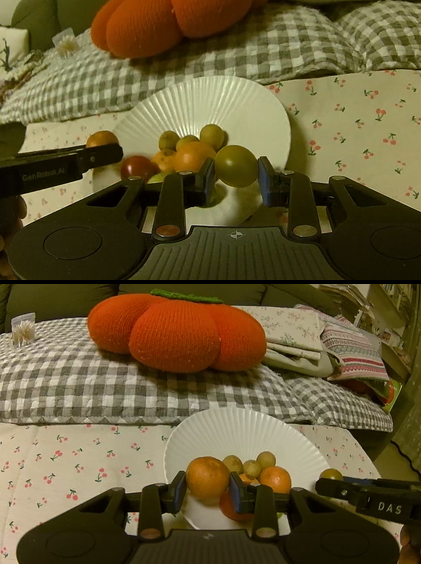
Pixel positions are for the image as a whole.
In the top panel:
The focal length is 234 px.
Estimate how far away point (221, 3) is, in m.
0.30
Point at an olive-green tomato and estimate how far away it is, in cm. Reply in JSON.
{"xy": [236, 164], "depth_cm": 13.6}
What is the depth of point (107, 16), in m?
0.33
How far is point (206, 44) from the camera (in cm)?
35.3
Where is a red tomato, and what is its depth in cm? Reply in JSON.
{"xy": [139, 167], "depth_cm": 19.9}
